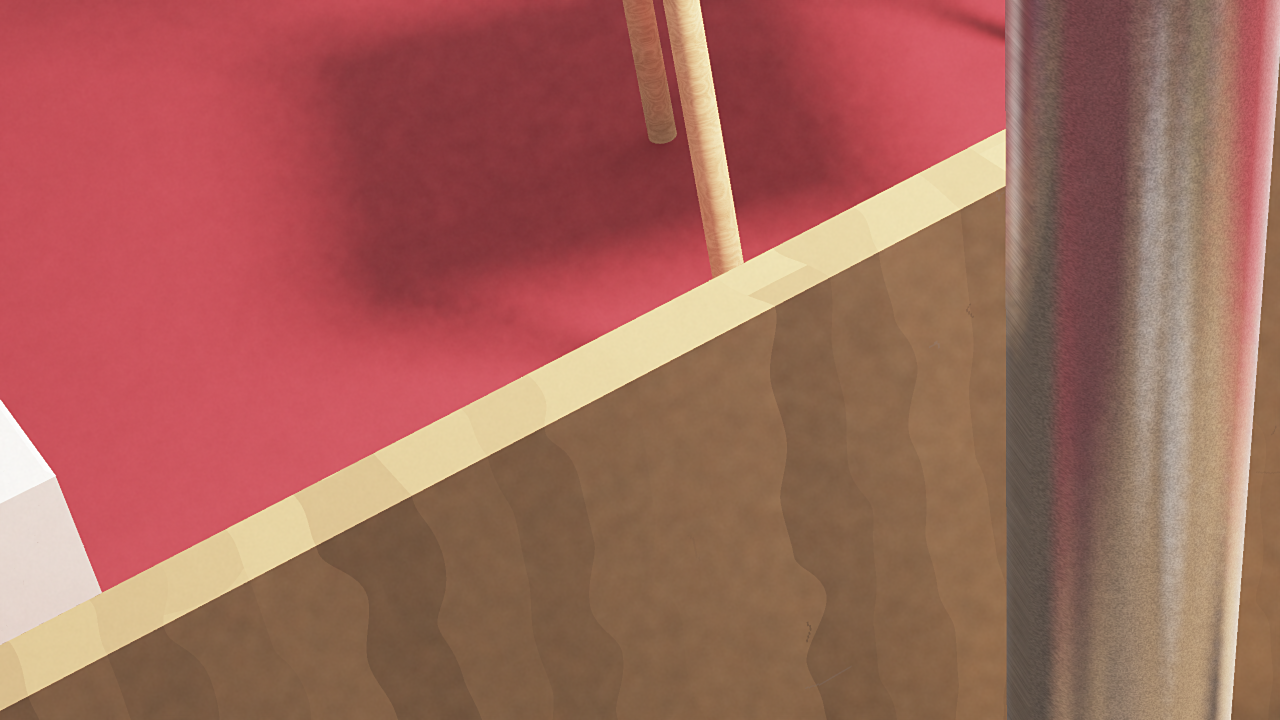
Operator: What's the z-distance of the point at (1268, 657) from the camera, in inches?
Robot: 33.6 inches.
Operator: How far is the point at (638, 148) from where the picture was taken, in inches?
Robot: 102.5 inches.
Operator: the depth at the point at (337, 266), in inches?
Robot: 99.6 inches.
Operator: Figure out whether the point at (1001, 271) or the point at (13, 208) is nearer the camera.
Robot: The point at (1001, 271).
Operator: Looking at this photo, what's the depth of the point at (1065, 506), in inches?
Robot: 20.6 inches.
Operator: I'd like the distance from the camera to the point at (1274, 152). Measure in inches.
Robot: 28.9 inches.
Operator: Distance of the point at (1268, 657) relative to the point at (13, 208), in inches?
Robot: 80.3 inches.
